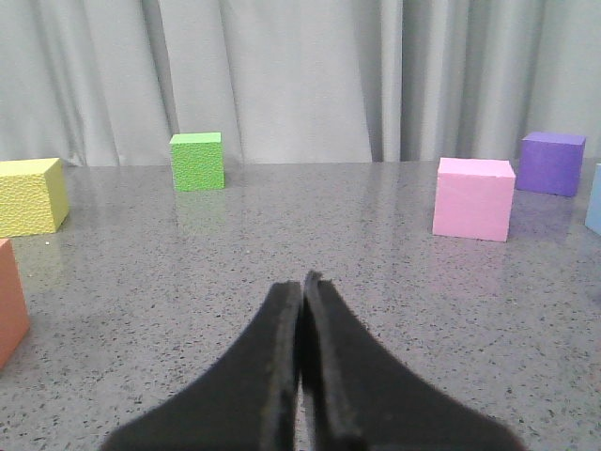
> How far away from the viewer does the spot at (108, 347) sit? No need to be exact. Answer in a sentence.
From the viewpoint of this photo, the spot at (108, 347) is 27 cm away.
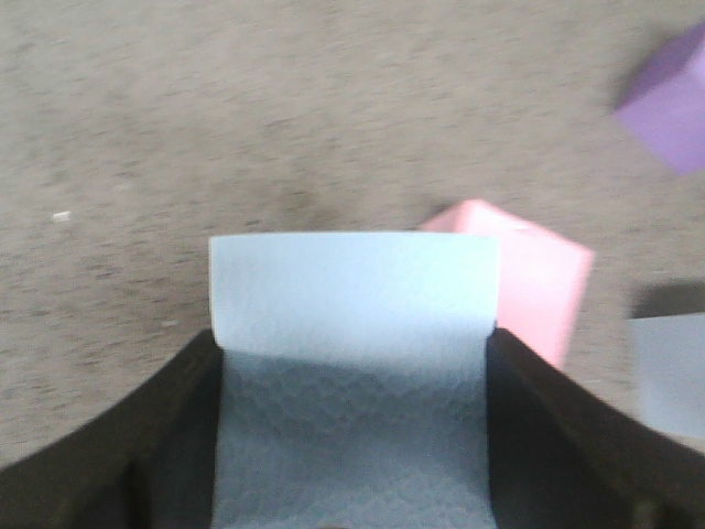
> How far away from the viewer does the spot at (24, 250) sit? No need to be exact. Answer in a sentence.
From the viewpoint of this photo, the spot at (24, 250) is 26 cm away.
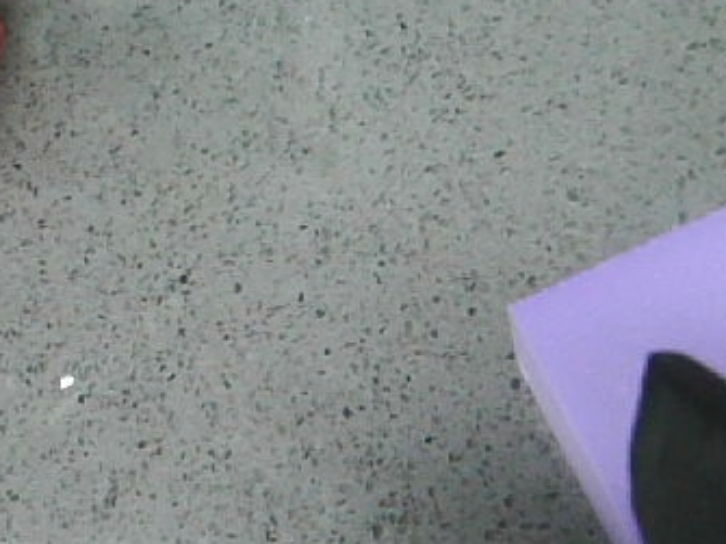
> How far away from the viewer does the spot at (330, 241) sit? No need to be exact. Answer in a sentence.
From the viewpoint of this photo, the spot at (330, 241) is 33 cm away.
